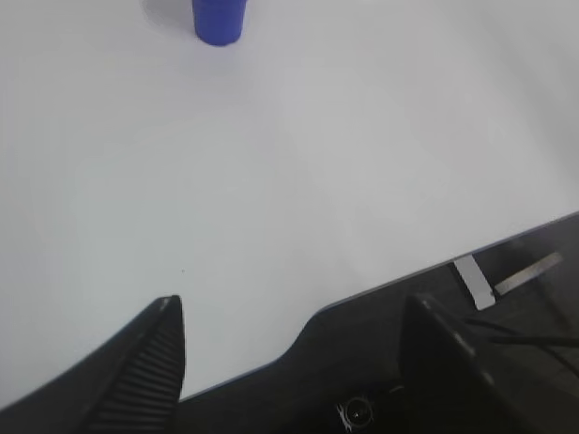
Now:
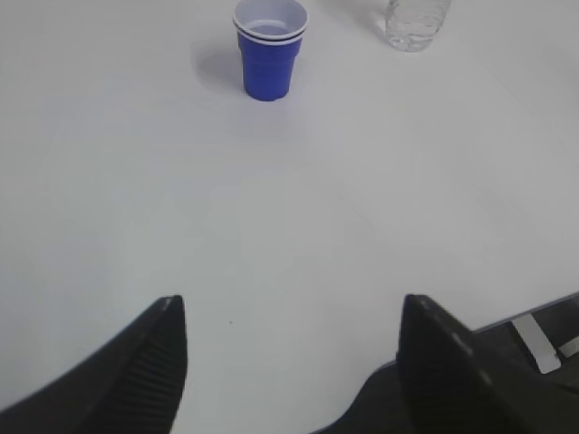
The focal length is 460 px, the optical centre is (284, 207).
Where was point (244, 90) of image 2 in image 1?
[195, 34]
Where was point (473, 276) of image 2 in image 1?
[419, 222]
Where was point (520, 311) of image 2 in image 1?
[459, 253]
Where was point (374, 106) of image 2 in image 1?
[330, 53]
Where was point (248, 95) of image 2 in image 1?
[200, 39]
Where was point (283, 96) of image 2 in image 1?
[236, 40]
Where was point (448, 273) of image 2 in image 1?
[396, 220]
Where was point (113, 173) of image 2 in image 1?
[59, 124]
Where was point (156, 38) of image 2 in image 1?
out of view
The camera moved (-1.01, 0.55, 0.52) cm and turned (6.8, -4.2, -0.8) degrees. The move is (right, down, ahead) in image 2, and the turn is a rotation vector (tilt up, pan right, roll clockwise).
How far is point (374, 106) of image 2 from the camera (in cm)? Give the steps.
Same point in image 1: (330, 53)
Lens distortion: small
Corrected for the turn = (330, 53) rotated by (-6.8, 4.2, 0.8) degrees = (364, 111)
Shift in x = 364 − 374 = -10 px
Pixels from centre = 364 − 284 = 80 px
Depth = (focal length × move right − pixels from centre × move ahead) ÷ shift = (460 × (-1.01) − 80 × 0.52) ÷ (-10) = (-464.6 − 41.6) ÷ (-10) = -506.2 ÷ (-10) = 50.6 cm
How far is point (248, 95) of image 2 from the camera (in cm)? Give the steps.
Same point in image 1: (200, 39)
Lens distortion: small
Corrected for the turn = (200, 39) rotated by (-6.8, 4.2, 0.8) degrees = (239, 99)
Shift in x = 239 − 248 = -9 px, too small to triangulate
Depth ≈ 50.6 cm
